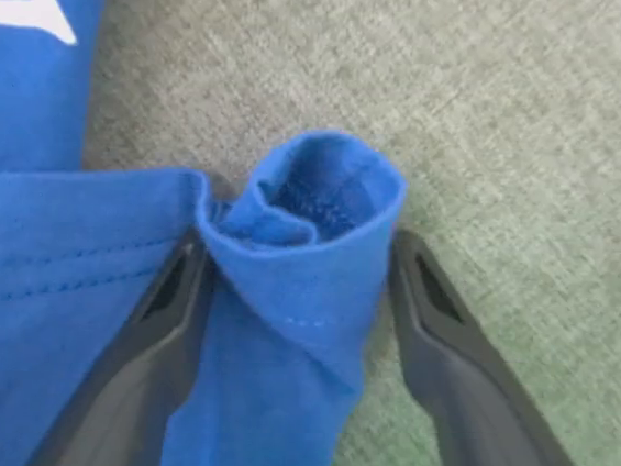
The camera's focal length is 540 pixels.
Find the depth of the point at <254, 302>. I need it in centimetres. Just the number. 9.7
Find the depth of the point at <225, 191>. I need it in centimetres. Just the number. 11.5
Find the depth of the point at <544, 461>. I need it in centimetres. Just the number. 6.6
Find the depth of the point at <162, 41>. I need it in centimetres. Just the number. 11.8
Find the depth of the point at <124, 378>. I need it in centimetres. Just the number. 7.7
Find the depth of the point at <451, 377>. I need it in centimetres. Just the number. 7.9
